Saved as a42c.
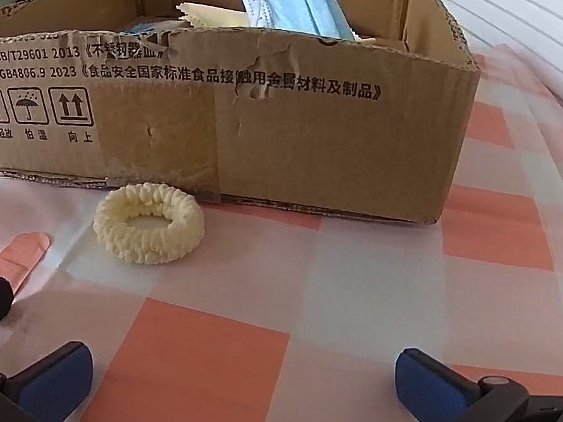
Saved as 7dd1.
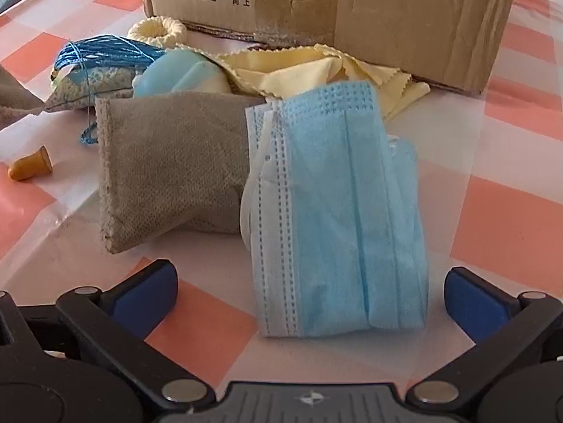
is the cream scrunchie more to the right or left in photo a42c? Left.
